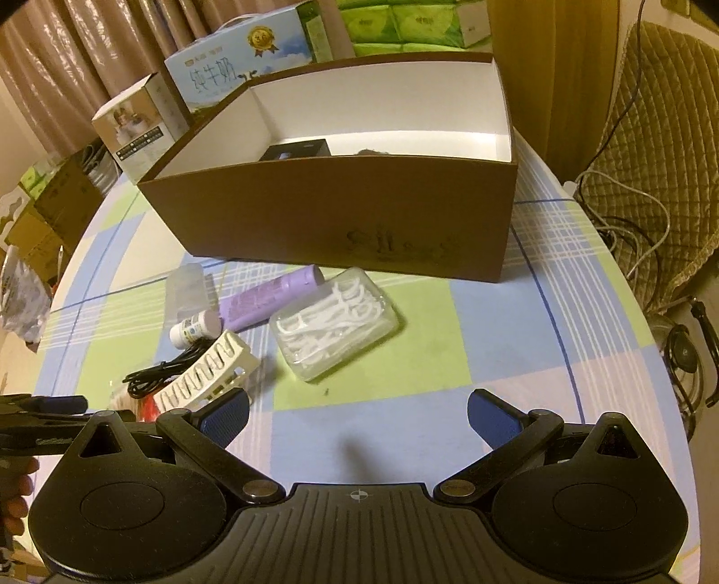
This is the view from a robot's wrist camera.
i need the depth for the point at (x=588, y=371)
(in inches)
about 8.0 in
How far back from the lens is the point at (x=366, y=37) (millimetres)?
about 477 mm
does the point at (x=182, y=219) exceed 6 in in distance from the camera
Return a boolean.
true
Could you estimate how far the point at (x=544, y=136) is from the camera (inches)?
about 26.6 in
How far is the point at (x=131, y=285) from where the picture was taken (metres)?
about 0.377 m
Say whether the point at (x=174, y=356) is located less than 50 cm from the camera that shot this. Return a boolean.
true
